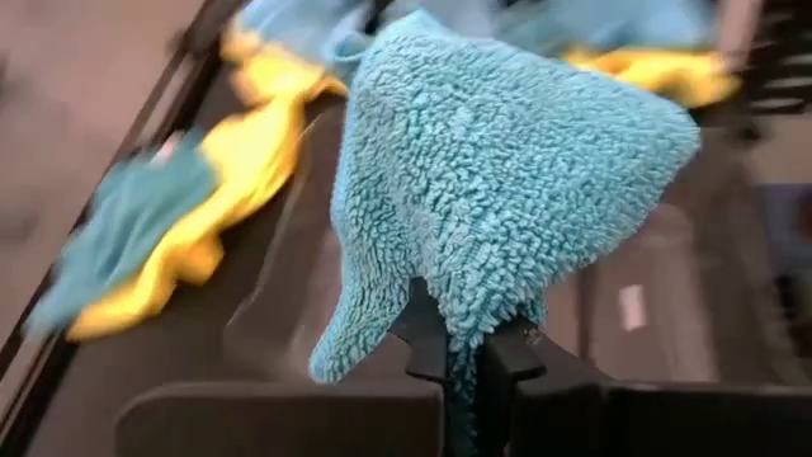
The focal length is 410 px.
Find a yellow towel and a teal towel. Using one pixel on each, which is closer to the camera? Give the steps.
Yellow towel: at (249, 147), depth ≈ 54.0 cm
Teal towel: at (511, 159), depth ≈ 9.6 cm
Depths: 9.6 < 54.0
Closer: teal towel
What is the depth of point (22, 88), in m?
2.110
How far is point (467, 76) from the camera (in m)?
0.106
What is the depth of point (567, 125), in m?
0.098
